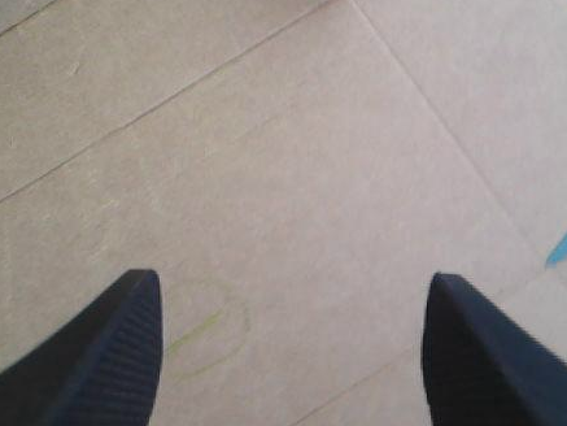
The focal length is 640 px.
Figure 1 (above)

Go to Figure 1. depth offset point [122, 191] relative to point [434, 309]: 24 cm
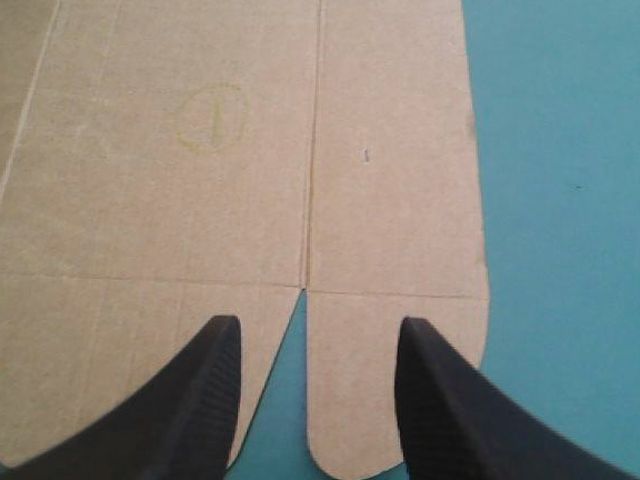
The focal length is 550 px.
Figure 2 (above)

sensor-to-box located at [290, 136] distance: 34 cm
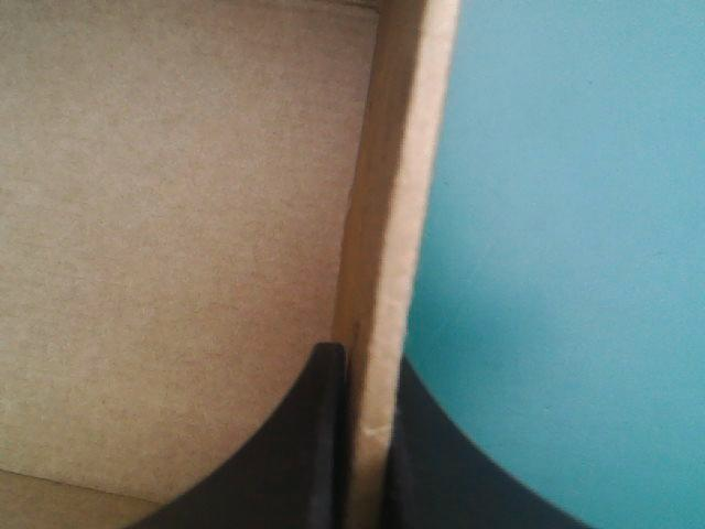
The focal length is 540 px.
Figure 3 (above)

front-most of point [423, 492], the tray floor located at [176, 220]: point [423, 492]
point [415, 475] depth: 7 cm
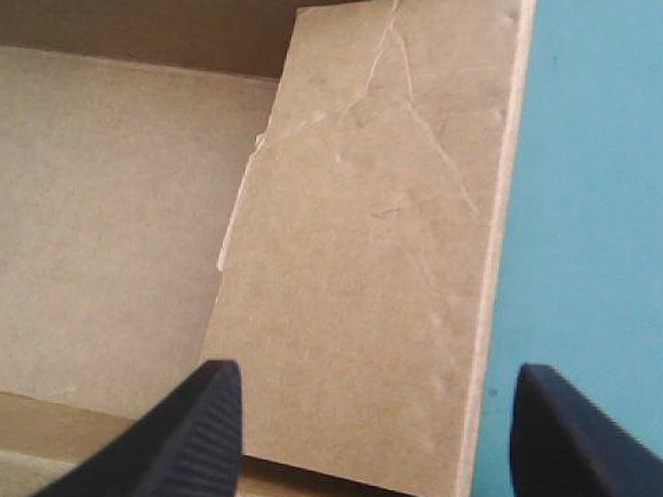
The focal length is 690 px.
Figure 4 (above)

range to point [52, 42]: 37 cm
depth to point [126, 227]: 34 cm
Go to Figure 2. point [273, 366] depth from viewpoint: 29 cm
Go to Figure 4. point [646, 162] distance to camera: 32 cm
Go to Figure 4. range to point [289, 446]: 20 cm
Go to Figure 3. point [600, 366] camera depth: 17 cm
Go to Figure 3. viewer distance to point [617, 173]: 17 cm
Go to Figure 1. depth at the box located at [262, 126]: 36 cm
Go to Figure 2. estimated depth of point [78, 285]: 31 cm
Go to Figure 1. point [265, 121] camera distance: 36 cm
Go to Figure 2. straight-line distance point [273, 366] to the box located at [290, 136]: 14 cm
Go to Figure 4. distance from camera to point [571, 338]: 30 cm
